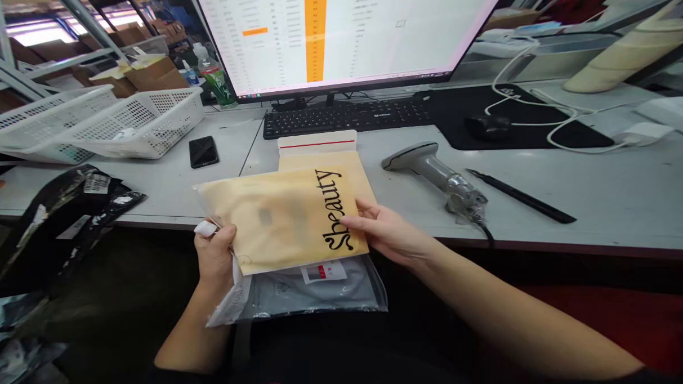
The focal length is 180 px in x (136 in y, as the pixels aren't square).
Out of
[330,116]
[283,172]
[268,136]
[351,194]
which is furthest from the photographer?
[330,116]

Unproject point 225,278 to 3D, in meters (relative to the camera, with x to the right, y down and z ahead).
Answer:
(-0.149, 0.155, 0.203)

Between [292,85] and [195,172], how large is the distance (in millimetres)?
394

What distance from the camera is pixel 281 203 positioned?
231 mm

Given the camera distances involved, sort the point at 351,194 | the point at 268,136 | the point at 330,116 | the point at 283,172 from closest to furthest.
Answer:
the point at 283,172, the point at 351,194, the point at 268,136, the point at 330,116

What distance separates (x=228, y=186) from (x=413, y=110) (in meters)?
0.546

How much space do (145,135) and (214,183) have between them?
1.311 feet

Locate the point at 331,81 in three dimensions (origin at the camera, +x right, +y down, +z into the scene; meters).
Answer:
(-0.027, -0.372, 0.464)

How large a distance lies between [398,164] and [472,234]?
18.0 centimetres

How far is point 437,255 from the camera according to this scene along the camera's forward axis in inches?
9.64

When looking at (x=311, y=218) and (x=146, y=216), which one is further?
(x=146, y=216)

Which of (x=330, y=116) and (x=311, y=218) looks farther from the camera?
(x=330, y=116)

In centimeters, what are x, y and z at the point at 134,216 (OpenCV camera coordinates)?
(-44.4, 7.3, 27.0)

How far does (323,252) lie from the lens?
24.9cm

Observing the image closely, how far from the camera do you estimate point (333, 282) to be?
30.9cm

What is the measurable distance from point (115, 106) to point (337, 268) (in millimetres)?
926

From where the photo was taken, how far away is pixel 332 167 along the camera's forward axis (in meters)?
0.267

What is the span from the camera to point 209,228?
0.644 ft

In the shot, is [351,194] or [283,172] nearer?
[283,172]

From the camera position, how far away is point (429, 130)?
52.4cm

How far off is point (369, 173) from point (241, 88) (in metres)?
0.443

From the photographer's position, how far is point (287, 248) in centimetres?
23.0

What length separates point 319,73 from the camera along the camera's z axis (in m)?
0.440
